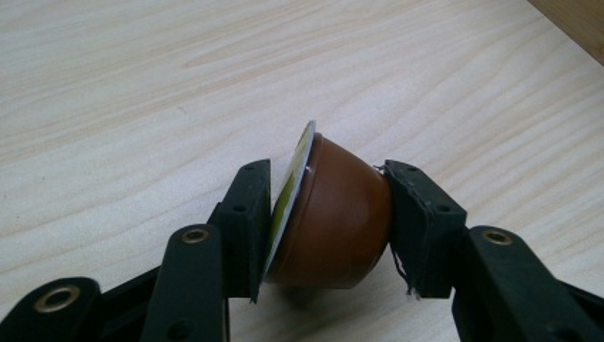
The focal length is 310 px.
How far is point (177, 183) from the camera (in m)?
0.13
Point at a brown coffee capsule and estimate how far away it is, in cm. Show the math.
Location: (334, 240)
Endpoints: (316, 287), (360, 160)
Size in pixels = √((360 - 316)² + (287 - 160)²) = 134 px
True size ≈ 3.7 cm
Distance = focal length · true size / size in pixels = 310 · 3.7 / 134 = 8.6 cm
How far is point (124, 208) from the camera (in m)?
0.12
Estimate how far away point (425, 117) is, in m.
0.14
